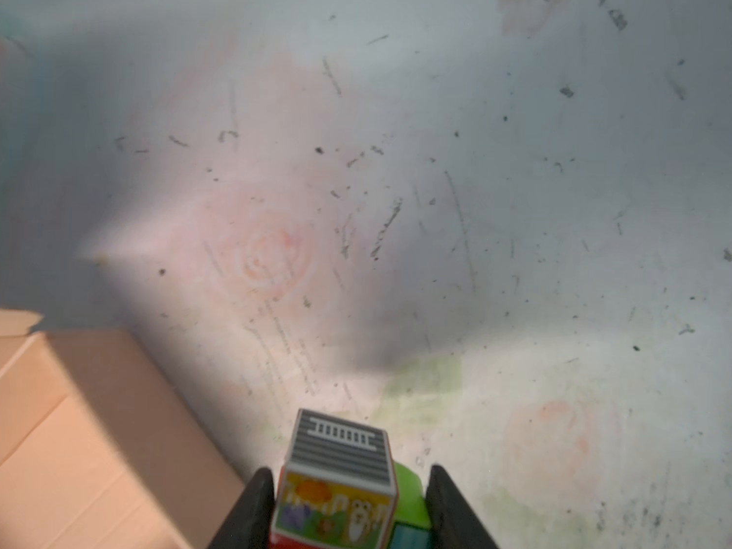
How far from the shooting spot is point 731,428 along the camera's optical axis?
0.147m

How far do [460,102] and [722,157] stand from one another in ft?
0.354

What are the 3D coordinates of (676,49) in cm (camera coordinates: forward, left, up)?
(15.1, -12.7, 8.7)

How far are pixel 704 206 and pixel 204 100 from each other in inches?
8.86

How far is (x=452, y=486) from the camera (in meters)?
0.082

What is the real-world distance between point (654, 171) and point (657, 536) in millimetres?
149

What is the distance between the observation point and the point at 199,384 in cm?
15.8

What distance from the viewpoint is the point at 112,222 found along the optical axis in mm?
162

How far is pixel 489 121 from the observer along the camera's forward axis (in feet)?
0.504

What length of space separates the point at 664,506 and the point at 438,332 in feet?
0.397

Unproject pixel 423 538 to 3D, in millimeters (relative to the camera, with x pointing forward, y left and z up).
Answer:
(81, -14, -63)

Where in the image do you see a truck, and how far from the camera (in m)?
(338,460), 0.084 m

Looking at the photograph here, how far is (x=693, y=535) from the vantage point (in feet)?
0.482

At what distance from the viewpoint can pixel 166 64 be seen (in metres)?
0.162

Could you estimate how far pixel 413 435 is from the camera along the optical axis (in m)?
0.152
